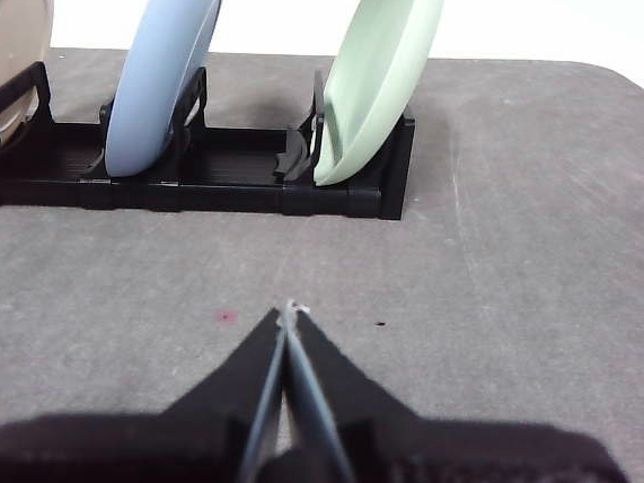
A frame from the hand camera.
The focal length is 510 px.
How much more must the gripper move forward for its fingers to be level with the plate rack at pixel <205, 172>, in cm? Roughly 30 centimetres
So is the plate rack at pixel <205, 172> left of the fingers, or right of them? Left
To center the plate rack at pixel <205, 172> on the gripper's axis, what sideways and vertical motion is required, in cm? 7 centimetres left, 5 centimetres down
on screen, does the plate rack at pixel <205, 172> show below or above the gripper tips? Above
